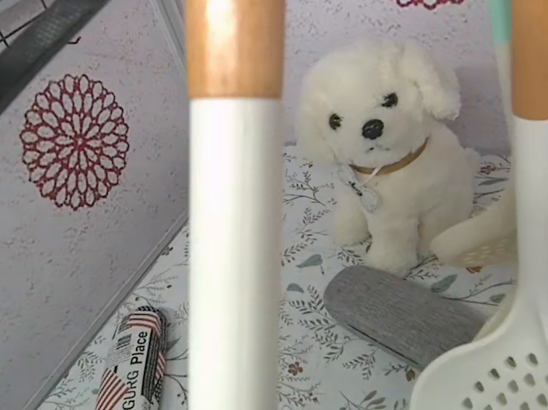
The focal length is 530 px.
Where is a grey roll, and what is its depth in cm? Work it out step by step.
Pixel: (399, 318)
Edges: (386, 348), (414, 281)
Apparent size = sqrt((414 - 386)^2 + (348 - 281)^2) = 73 px
True size: about 6.5 cm
Distance = focal length * true size / apparent size = 530 * 6.5 / 73 = 47.2 cm
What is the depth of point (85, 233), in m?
0.738
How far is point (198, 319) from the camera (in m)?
0.071
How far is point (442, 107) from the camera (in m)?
0.487
